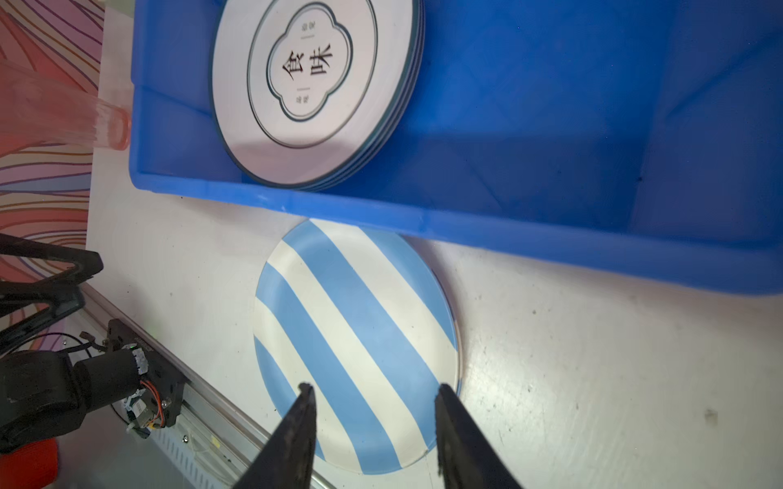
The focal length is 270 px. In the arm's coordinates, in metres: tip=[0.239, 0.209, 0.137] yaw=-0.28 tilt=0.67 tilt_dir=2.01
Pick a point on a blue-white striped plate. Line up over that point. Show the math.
Blue-white striped plate: pixel (355, 330)
Going straight down, the gripper lands at: (445, 323)
Gap right in the image ≈ -0.079 m
Gap up in the image ≈ -0.015 m
Image right, in the arm's axes = (cos(yaw), sin(yaw)) = (cos(-0.28), sin(-0.28)) = (0.961, -0.276)
Image up, in the arm's axes = (-sin(yaw), cos(yaw)) = (0.276, 0.961)
Move = gap right × image right + gap up × image up = -0.079 × (0.961, -0.276) + (-0.015) × (0.276, 0.961) = (-0.080, 0.007) m
Target = tip + move = (0.239, 0.209) + (-0.080, 0.007) = (0.159, 0.216) m
Distance to move = √((-0.080)² + 0.007²) = 0.080 m
Lined up before the move (within 0.02 m)? 0.080 ≥ 0.02, so no
